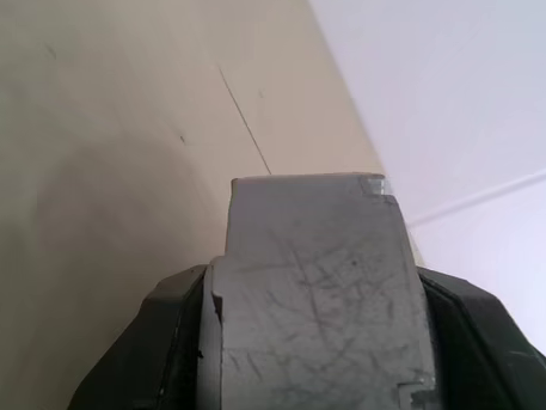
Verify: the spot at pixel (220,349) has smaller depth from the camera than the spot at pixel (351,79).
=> Yep
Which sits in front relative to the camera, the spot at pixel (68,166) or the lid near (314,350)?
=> The lid near (314,350)
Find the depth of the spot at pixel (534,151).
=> 597 mm
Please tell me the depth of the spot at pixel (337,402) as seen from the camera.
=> 62 mm
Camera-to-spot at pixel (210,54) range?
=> 248 mm
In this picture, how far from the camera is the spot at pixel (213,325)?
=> 76 mm
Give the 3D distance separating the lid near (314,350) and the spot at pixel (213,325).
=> 19 mm
